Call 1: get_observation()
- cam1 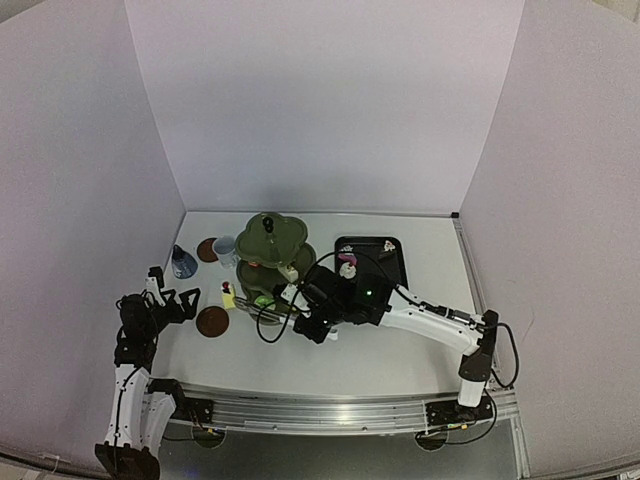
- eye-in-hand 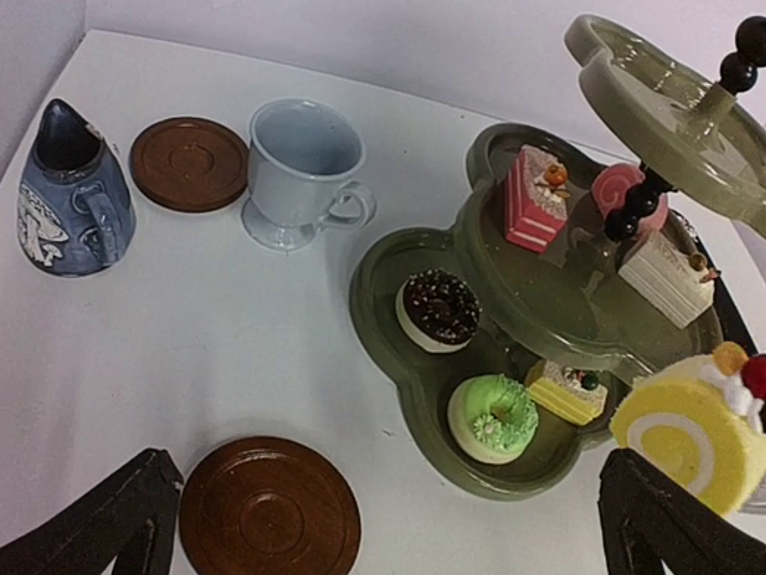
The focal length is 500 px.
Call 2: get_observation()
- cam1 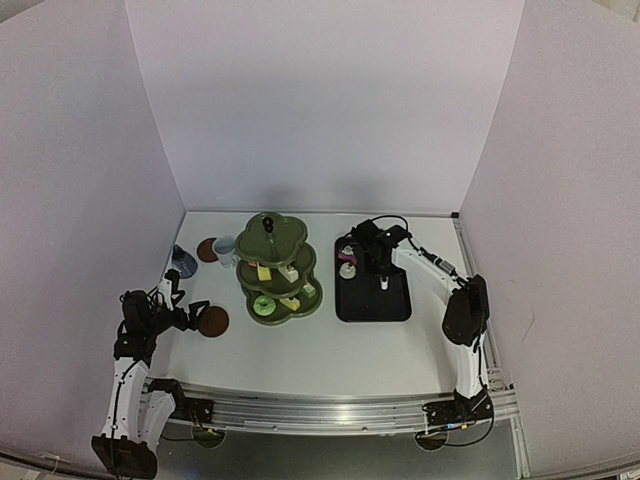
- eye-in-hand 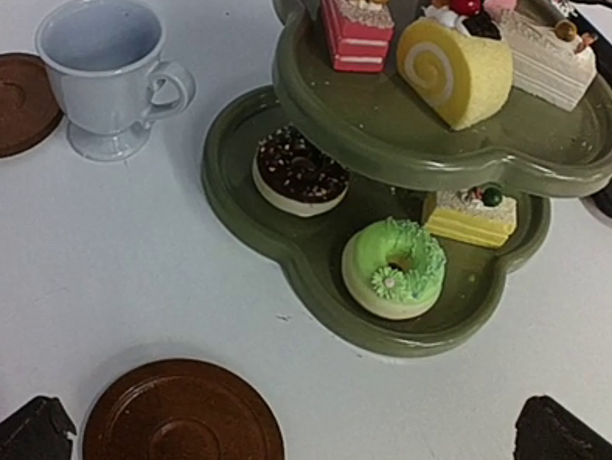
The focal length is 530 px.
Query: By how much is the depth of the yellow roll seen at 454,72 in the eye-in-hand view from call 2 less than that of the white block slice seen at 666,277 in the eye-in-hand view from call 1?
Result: 5.6cm
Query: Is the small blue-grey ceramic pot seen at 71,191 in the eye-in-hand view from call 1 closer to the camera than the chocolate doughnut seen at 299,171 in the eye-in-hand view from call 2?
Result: Yes
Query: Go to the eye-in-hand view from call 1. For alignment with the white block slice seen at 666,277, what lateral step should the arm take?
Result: 18.6cm right
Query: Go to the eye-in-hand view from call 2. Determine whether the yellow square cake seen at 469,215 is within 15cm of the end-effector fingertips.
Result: No
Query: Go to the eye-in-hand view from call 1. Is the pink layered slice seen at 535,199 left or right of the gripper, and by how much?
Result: 8.5cm right
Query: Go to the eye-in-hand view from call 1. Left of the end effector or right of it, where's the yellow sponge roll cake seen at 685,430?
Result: Right
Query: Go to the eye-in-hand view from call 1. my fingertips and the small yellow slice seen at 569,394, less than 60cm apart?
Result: Yes
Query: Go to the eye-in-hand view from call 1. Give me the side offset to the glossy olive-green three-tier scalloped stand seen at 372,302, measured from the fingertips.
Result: 1.4cm left
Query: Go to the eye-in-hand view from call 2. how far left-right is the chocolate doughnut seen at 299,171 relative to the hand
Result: 0.3cm right
